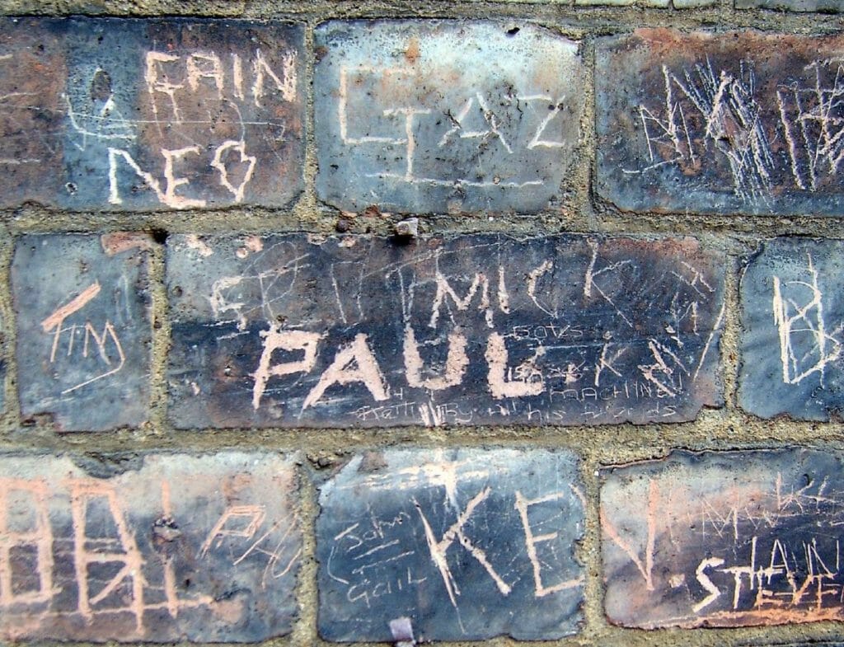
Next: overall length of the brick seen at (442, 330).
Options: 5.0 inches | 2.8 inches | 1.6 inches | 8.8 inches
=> 8.8 inches
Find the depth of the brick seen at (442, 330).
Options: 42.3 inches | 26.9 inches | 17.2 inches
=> 17.2 inches
